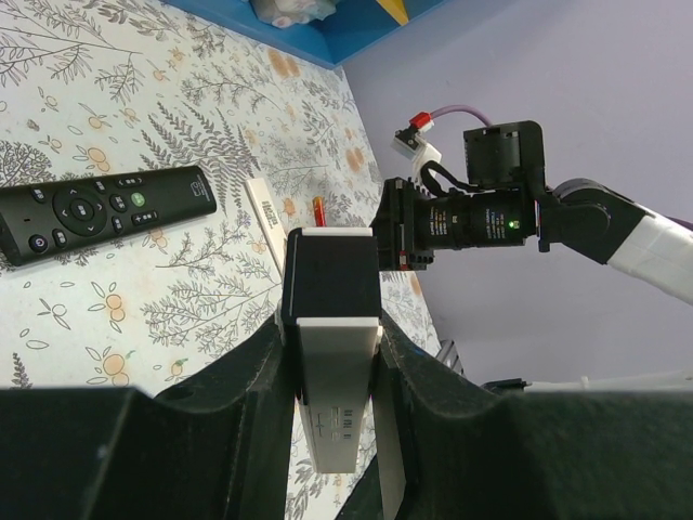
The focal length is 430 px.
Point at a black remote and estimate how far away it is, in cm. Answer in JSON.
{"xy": [49, 217], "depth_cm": 21.7}
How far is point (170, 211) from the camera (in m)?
0.288
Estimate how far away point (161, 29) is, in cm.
35.9
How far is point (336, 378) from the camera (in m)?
0.120
